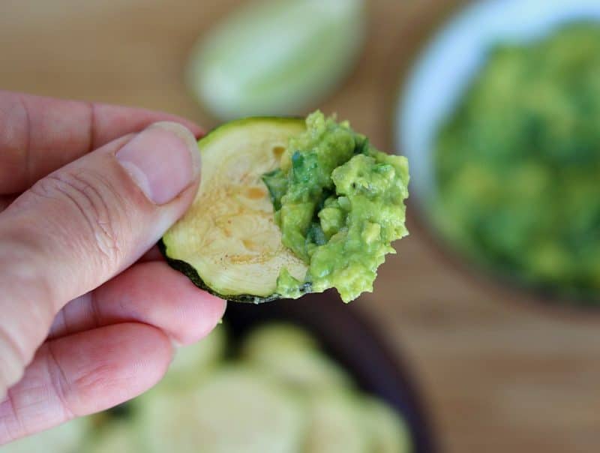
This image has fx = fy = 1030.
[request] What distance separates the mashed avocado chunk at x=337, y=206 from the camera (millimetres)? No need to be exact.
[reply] ~200mm
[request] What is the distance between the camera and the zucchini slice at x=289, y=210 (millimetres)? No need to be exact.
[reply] ~202mm
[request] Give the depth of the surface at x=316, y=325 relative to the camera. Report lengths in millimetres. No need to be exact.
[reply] ~287mm
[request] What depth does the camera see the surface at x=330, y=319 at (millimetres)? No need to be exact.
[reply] ~283mm
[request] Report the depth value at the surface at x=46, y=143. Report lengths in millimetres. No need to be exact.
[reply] ~243mm
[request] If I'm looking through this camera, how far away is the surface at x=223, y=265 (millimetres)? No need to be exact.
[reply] ~208mm
